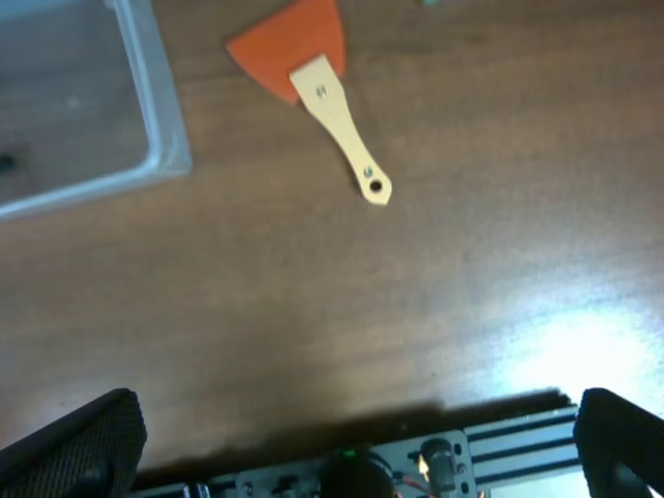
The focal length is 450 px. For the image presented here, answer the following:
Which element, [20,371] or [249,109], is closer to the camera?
[249,109]

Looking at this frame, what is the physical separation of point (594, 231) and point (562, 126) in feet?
0.315

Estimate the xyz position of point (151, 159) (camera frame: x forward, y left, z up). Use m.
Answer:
(0.316, 0.124, 0.062)

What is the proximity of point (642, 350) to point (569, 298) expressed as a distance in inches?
3.30

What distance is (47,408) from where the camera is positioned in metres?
0.414

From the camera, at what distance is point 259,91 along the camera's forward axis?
1.261ft

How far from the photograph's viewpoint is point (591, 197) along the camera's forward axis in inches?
14.94

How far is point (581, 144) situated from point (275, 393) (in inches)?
13.62

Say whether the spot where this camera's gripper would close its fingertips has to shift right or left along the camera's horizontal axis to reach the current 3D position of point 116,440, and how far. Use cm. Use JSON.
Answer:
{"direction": "left", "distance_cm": 4.6}

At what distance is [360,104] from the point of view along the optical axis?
38.2cm

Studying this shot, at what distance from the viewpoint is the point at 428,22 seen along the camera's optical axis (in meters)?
0.375

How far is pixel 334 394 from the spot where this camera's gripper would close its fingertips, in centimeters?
32.2

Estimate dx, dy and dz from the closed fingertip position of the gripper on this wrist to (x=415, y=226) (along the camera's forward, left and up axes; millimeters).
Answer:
(293, -69, 54)

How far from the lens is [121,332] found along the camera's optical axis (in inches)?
15.97

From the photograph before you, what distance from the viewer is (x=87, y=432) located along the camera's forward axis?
0.080m

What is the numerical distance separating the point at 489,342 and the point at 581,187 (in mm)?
158

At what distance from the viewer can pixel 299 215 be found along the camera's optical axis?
39.1 centimetres

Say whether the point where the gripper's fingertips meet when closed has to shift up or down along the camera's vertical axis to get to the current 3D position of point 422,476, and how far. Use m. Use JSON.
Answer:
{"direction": "down", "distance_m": 0.157}

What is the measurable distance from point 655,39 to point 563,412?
1.084 ft

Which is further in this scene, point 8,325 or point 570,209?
point 8,325

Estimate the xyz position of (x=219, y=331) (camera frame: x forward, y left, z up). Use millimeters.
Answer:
(402, 99, -73)

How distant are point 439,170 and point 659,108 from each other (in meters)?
0.198

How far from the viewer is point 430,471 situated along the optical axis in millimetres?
372

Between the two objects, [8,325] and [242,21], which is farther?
[8,325]

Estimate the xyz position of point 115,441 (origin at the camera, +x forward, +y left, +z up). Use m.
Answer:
(0.088, 0.042, -0.037)
